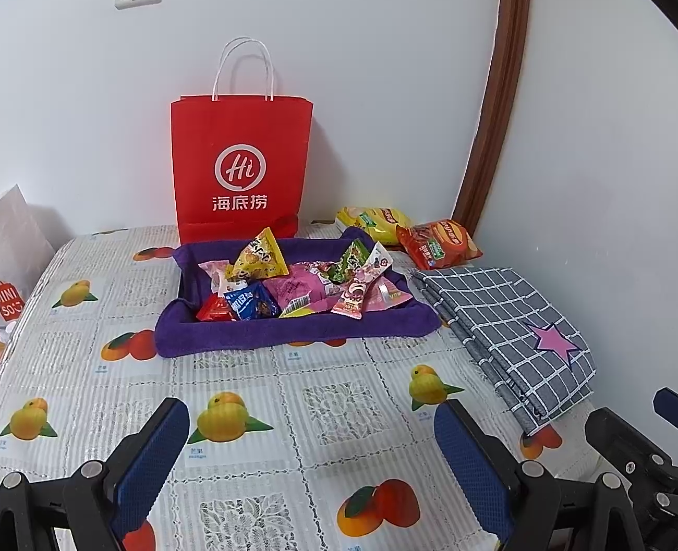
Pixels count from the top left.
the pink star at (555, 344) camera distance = 45 cm.
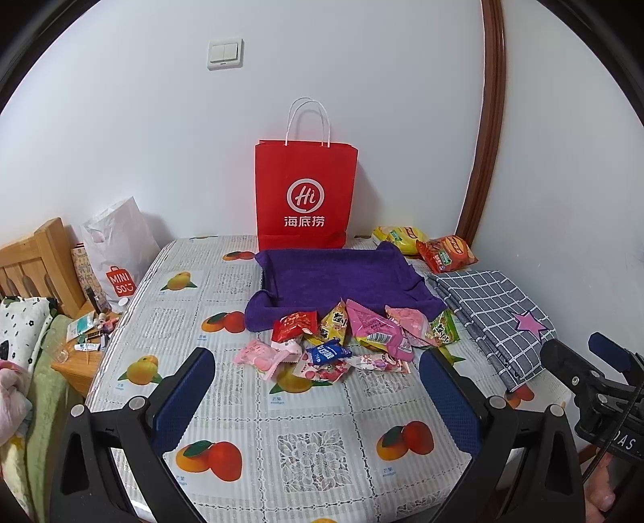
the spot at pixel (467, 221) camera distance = 75 cm.
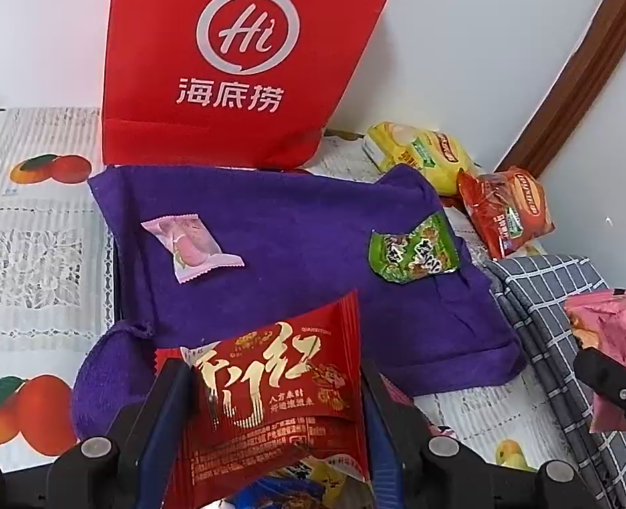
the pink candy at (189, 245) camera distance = 29 cm.
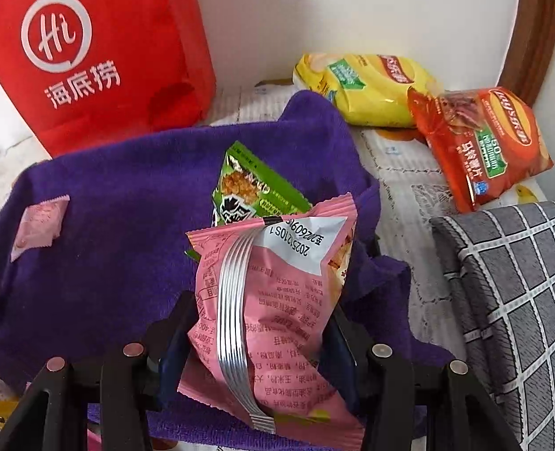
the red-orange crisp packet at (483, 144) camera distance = 17 cm.
